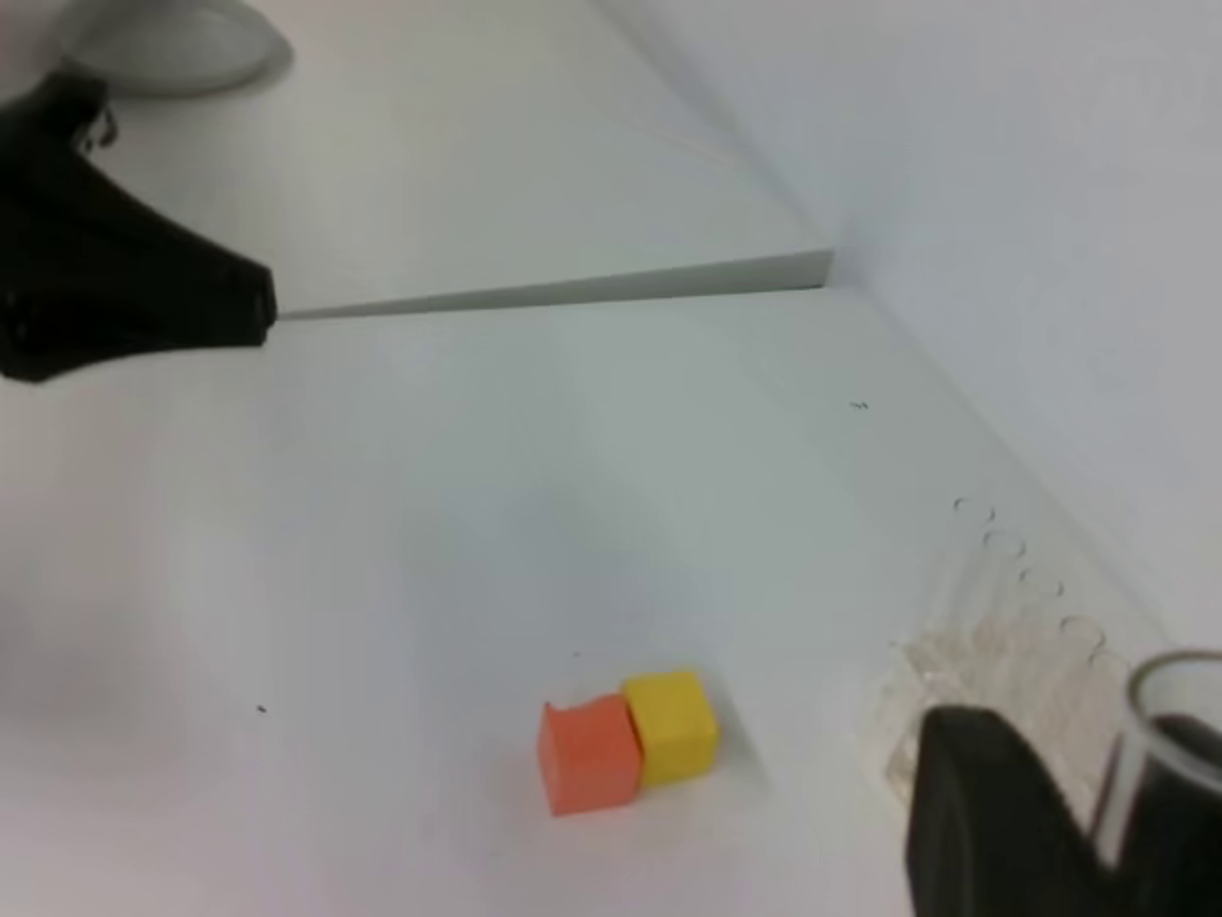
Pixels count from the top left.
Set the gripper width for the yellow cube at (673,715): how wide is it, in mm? 37 millimeters.
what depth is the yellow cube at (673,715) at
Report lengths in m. 0.542 meters.
